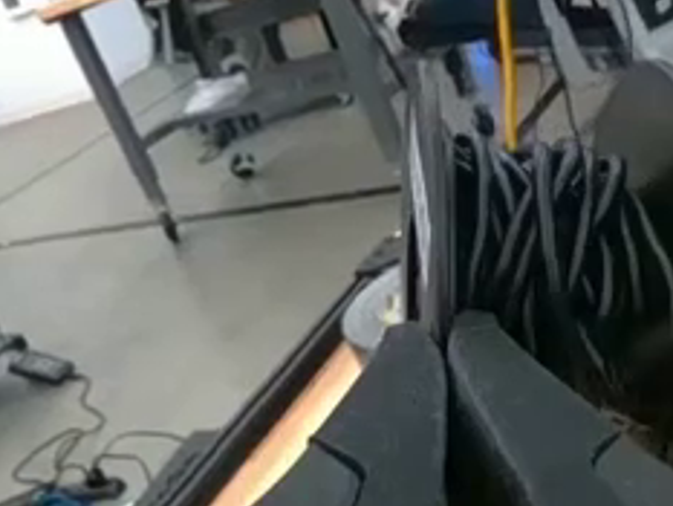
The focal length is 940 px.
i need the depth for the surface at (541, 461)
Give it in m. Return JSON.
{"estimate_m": 0.070}
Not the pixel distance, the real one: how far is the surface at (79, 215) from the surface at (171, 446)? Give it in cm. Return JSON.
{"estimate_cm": 220.2}
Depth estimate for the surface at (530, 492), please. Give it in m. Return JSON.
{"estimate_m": 0.069}
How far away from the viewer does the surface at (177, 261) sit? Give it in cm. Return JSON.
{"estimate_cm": 329.4}
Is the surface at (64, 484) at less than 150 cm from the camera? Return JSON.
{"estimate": false}
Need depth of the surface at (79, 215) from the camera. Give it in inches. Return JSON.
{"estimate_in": 164.9}
